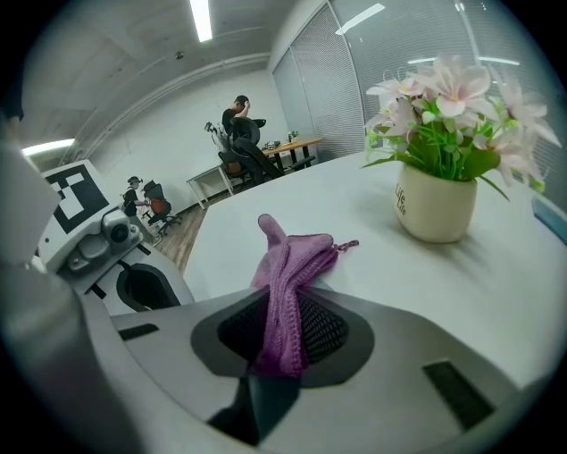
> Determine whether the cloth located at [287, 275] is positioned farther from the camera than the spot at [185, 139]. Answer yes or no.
no
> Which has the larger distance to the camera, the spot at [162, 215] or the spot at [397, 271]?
the spot at [162, 215]
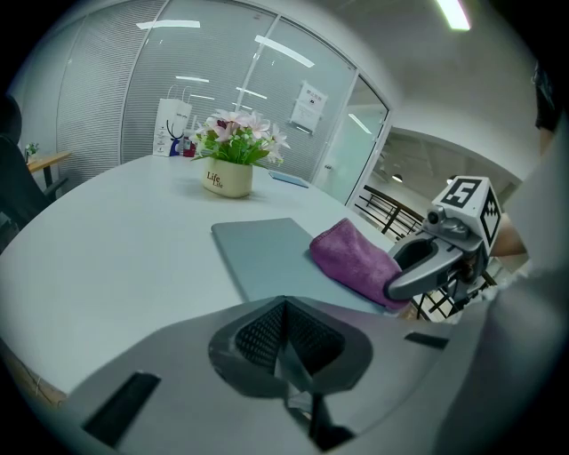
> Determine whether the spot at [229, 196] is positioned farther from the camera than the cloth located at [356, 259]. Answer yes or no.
yes
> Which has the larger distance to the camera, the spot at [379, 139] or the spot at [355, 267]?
the spot at [379, 139]
